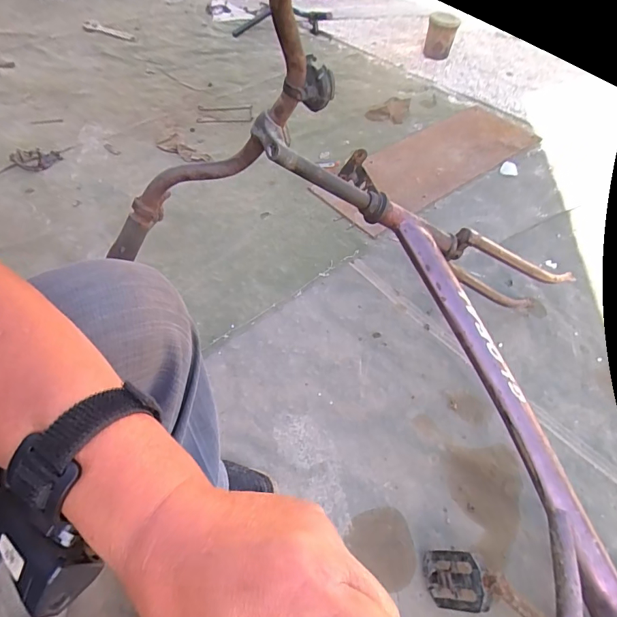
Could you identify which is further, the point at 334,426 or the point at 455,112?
the point at 455,112

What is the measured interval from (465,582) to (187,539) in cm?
51.1

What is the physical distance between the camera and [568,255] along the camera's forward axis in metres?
0.930

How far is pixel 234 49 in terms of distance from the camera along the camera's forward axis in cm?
157.1

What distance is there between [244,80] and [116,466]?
58.79 inches

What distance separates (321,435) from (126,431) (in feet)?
1.760

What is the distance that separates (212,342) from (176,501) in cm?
66.0

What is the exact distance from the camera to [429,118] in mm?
1227

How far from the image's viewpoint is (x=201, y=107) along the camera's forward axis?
1.365m

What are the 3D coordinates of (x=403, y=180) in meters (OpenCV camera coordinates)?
(0.241, -0.325, 1.057)

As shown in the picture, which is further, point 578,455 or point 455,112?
point 455,112

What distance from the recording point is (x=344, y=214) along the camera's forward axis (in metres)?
1.033

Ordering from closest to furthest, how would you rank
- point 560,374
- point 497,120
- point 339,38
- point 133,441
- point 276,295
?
point 133,441 < point 560,374 < point 276,295 < point 497,120 < point 339,38

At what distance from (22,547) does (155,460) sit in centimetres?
8.4

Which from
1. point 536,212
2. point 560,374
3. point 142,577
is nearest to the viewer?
point 142,577

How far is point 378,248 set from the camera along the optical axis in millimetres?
962

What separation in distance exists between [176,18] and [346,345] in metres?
1.820

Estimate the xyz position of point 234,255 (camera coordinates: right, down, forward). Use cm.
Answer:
(-17.2, -12.4, 97.7)

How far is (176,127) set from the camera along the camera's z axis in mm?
1319

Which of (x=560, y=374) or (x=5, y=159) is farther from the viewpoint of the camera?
(x=5, y=159)

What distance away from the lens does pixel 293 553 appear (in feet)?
0.571

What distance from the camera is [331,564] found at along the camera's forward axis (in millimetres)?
177

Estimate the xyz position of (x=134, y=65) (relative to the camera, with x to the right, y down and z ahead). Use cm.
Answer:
(-68.9, -96.2, 167.3)
